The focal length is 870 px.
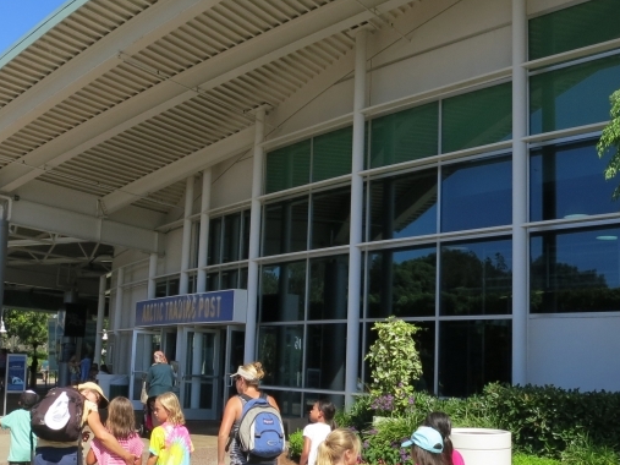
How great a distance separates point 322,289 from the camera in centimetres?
1852

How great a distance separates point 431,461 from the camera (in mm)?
5407

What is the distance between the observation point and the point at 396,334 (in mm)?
14549

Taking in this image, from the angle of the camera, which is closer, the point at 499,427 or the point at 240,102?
the point at 499,427

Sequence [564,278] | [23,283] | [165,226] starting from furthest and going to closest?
[23,283] > [165,226] > [564,278]

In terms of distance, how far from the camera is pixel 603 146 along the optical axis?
34.8 feet

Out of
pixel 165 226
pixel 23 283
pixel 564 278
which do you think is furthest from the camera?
pixel 23 283

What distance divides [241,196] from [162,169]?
8.83 ft

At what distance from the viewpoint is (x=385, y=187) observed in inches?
689

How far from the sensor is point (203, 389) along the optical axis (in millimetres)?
22399

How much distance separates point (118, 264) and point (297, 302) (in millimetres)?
11928

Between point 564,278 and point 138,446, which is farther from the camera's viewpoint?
point 564,278

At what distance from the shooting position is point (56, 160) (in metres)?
21.5

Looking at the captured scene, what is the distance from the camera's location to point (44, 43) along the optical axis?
17089mm

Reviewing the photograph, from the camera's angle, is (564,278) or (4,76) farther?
(4,76)

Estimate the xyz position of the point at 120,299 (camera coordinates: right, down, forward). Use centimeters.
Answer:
(-635, 223, 2876)

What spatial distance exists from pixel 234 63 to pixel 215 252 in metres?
6.22

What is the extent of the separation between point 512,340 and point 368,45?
7.12 metres

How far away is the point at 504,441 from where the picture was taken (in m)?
9.46

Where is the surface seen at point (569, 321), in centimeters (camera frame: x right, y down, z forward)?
(408, 140, 1392)

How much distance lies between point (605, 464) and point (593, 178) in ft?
16.7

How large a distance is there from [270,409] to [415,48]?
11.4 m

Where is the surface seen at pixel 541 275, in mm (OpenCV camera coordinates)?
(3783, 712, 14448)
